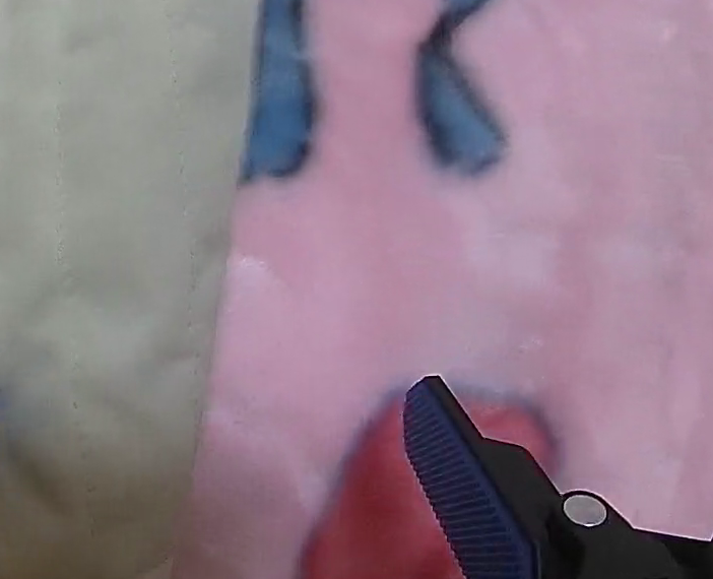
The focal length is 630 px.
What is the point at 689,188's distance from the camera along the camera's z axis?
16.5 cm

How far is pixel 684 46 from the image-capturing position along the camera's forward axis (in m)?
0.173

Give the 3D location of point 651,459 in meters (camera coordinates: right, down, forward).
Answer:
(0.081, 0.046, 0.150)

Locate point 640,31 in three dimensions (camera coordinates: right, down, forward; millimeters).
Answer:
(93, -74, 169)

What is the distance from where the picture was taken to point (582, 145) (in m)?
0.158

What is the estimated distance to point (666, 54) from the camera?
171 millimetres

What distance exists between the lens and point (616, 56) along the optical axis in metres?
0.165

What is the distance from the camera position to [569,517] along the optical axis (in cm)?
7.7

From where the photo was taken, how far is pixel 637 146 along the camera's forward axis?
16.3 centimetres

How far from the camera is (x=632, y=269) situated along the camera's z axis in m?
0.156

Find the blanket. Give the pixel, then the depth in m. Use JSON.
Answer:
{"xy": [608, 91], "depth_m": 0.162}
